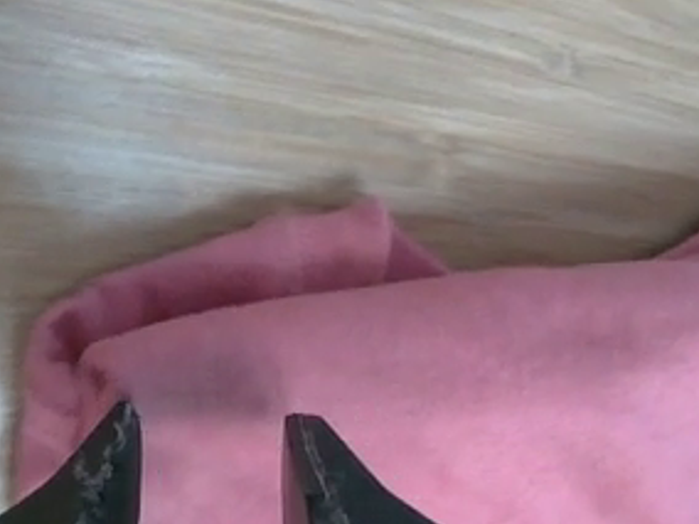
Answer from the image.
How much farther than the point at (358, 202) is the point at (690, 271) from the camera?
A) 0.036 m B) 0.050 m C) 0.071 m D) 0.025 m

A

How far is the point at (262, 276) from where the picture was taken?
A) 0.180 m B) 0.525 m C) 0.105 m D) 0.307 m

A

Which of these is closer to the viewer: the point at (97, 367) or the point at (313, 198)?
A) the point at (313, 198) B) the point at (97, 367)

B

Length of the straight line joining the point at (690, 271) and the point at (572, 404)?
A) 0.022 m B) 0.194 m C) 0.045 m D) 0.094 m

C

